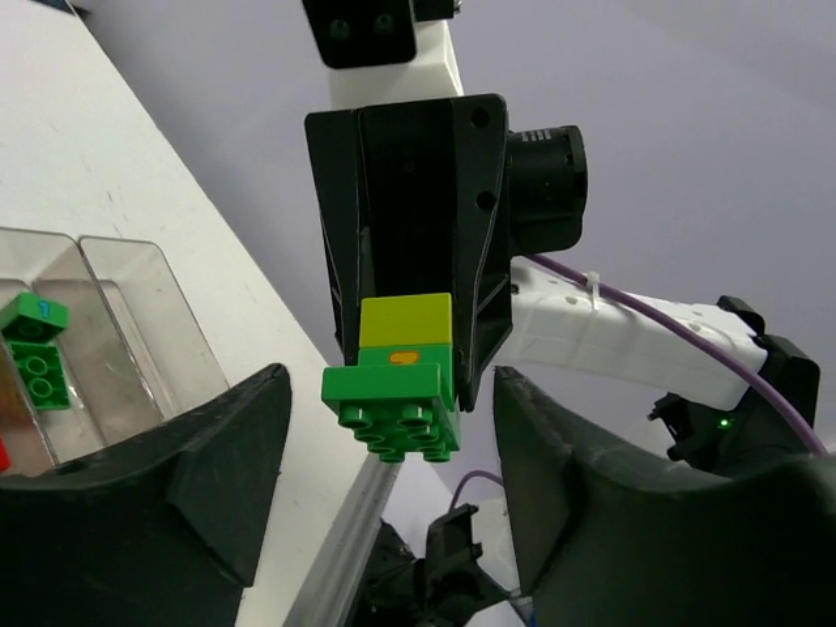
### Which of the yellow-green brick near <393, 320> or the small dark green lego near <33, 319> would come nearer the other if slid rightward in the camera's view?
the small dark green lego

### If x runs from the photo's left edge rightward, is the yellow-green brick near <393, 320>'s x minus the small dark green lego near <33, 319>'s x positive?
yes

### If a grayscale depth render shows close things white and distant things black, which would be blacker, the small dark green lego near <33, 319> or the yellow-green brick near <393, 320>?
the small dark green lego

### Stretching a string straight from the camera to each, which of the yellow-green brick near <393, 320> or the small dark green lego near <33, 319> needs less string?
the yellow-green brick

